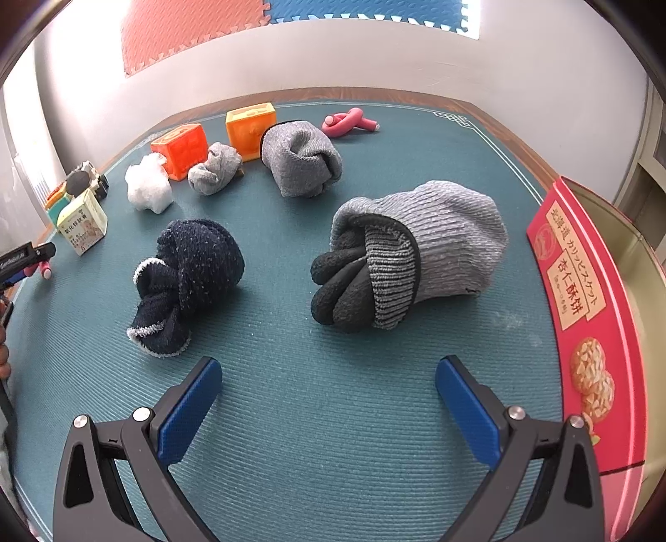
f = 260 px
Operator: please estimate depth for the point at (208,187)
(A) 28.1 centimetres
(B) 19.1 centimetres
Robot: B
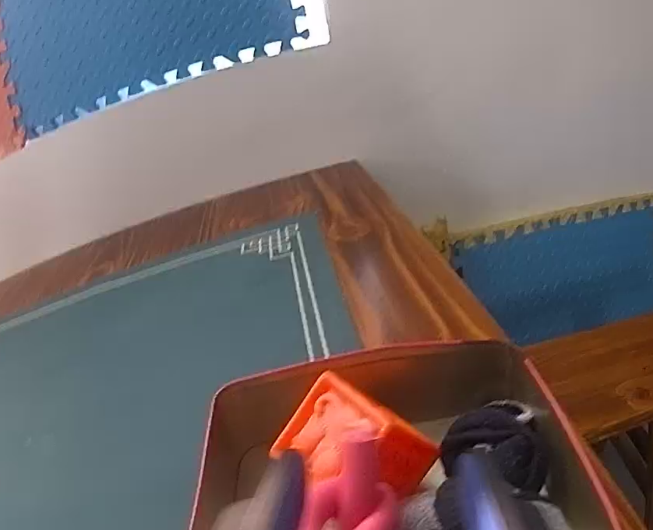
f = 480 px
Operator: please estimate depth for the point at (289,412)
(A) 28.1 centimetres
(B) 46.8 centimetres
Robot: A
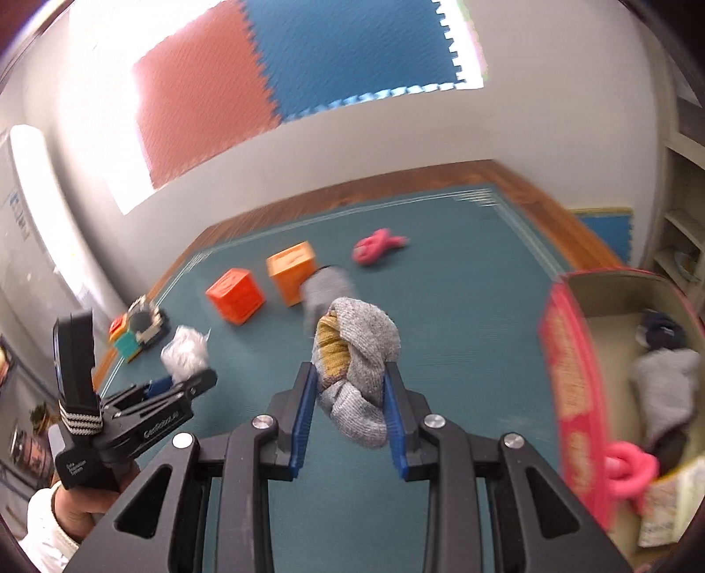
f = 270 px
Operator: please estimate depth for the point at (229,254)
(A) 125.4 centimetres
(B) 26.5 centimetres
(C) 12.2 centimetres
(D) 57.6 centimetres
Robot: D
